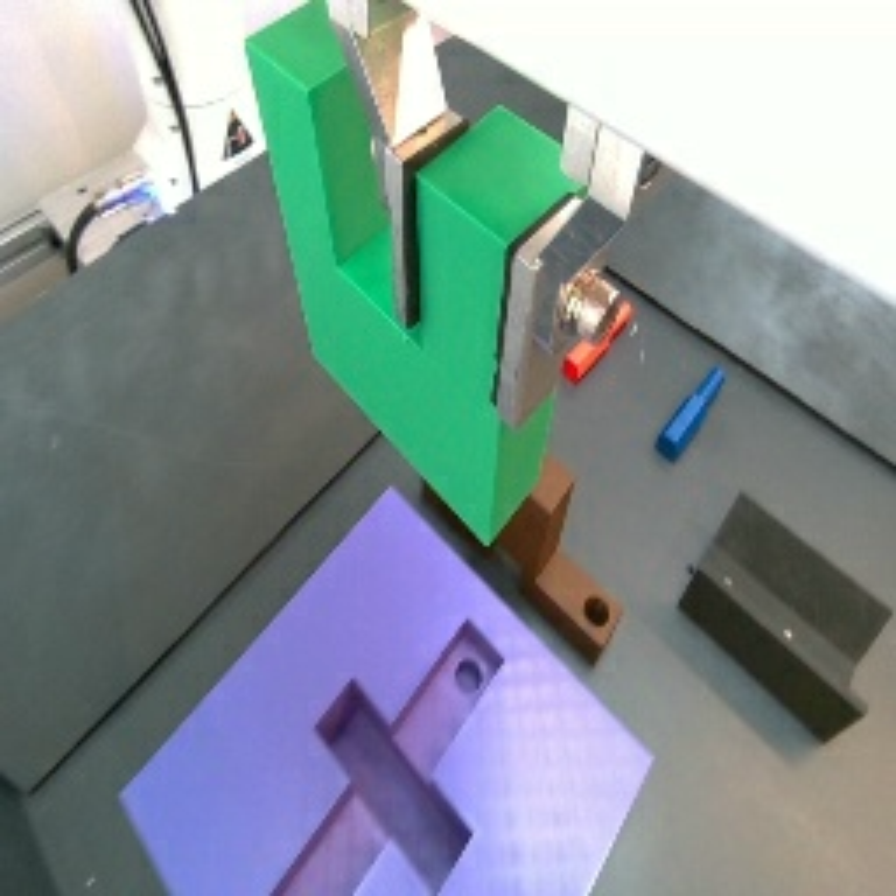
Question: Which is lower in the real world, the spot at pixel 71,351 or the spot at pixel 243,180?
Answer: the spot at pixel 71,351

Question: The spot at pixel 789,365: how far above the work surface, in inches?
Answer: approximately 0.7 inches

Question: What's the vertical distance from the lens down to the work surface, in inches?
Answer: approximately 15.9 inches

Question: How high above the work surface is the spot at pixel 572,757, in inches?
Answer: approximately 2.1 inches

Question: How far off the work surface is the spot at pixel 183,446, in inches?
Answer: approximately 2.9 inches

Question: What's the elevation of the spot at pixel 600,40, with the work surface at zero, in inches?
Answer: approximately 14.7 inches

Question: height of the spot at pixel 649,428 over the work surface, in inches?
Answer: approximately 0.0 inches

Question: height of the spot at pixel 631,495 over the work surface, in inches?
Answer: approximately 0.0 inches

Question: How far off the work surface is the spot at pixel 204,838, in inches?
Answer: approximately 2.1 inches

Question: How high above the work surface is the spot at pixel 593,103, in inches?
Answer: approximately 14.4 inches

